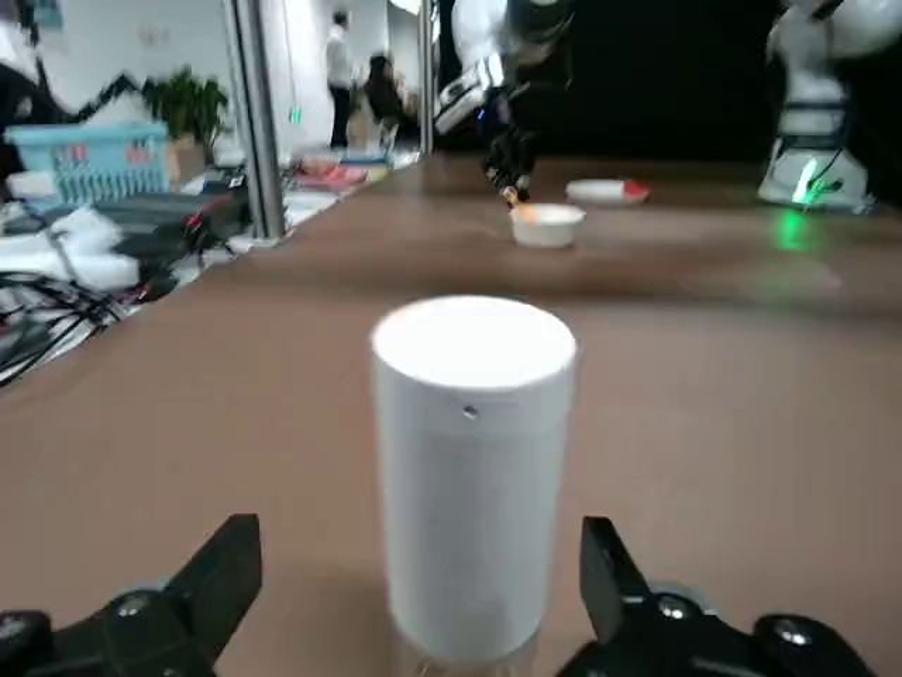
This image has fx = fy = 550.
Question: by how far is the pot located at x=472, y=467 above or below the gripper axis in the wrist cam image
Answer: Up: 1.4 cm.

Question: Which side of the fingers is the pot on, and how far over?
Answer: Right: 1.4 cm.

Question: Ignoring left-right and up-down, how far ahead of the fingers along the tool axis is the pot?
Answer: About 0.9 cm.

